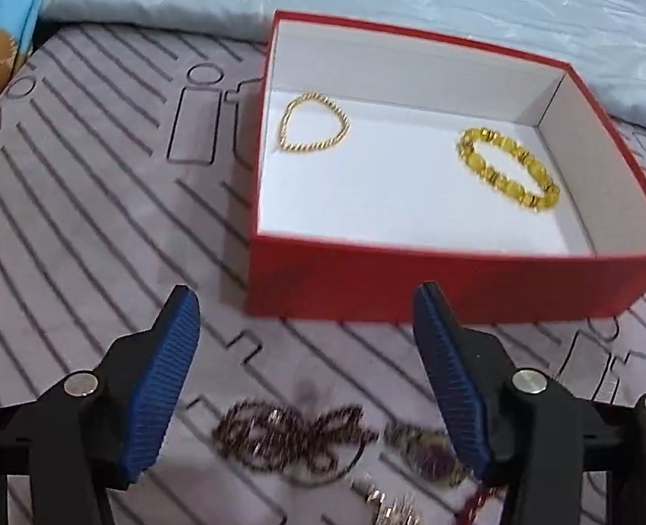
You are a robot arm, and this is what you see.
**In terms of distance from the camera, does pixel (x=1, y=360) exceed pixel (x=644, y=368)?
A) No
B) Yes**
A

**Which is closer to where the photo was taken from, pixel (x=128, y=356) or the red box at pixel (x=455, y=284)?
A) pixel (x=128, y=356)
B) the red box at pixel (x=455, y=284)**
A

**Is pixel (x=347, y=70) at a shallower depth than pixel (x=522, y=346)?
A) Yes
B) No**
B

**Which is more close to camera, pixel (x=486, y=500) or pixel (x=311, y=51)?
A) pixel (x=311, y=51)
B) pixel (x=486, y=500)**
B

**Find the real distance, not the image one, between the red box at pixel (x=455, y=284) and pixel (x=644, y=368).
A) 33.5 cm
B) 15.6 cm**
B

